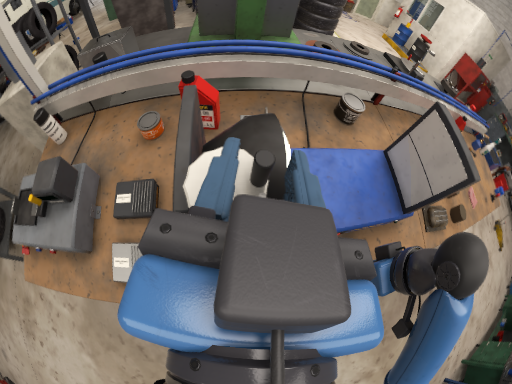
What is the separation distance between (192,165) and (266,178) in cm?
7.2

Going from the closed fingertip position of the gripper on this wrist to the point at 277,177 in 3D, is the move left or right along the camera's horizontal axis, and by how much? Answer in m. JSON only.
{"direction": "right", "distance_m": 0.022}

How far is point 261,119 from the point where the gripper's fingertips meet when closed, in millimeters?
146

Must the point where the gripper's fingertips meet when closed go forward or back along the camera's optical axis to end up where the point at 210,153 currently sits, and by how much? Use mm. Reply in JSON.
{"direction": "forward", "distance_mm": 29}

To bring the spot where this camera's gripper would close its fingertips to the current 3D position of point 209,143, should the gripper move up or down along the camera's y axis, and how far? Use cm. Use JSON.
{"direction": "up", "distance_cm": 4.9}

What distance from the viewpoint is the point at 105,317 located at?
3.332 feet

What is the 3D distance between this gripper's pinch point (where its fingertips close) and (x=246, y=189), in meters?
0.035

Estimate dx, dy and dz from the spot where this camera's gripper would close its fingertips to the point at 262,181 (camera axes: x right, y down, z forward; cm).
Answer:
(-0.1, 1.8, 0.8)

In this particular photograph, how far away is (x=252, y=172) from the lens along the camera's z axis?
159mm

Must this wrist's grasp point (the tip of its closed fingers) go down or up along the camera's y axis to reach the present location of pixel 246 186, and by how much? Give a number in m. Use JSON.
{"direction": "down", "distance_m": 0.022}

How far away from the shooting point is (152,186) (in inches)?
19.67

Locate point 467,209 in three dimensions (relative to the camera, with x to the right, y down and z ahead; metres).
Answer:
(1.213, 0.100, 0.661)

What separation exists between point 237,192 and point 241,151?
0.043 metres

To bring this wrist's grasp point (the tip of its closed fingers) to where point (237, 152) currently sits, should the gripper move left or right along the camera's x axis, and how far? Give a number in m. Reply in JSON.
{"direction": "left", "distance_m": 0.019}

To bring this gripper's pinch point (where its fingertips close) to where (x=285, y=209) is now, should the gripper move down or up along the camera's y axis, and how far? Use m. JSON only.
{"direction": "down", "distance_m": 0.032}

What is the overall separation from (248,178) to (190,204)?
5.7 cm

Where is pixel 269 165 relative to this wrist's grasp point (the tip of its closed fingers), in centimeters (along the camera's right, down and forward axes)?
(0.4, 0.8, -1.5)

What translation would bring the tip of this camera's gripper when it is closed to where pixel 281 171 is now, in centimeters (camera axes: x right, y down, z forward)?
(2.7, 0.0, 10.0)

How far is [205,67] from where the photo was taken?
1.720ft

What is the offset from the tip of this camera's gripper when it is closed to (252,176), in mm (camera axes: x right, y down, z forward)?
(-9, 14, 8)
